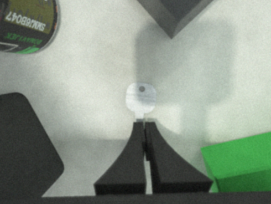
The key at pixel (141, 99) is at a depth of 125 mm.
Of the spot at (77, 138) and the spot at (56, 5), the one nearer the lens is the spot at (56, 5).
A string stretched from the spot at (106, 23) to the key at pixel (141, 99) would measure 55 mm.
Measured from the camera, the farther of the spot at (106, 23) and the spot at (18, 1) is the spot at (106, 23).
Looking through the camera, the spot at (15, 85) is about 139 mm away.
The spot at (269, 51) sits 113 mm from the camera.
